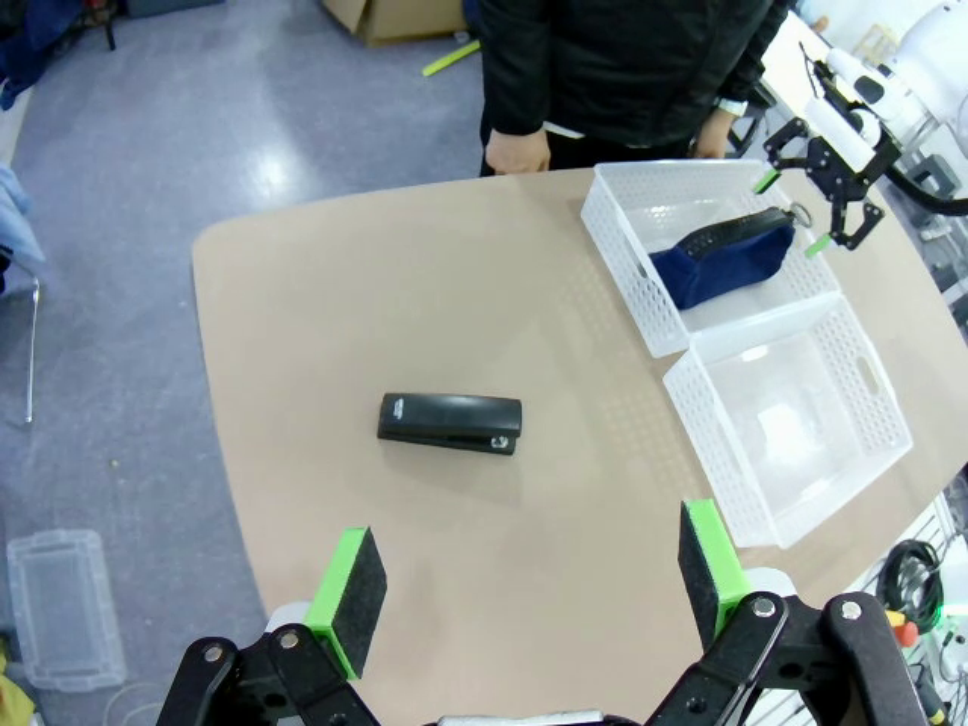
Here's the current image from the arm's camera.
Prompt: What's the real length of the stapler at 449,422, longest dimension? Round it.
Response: I'd say 0.11 m.

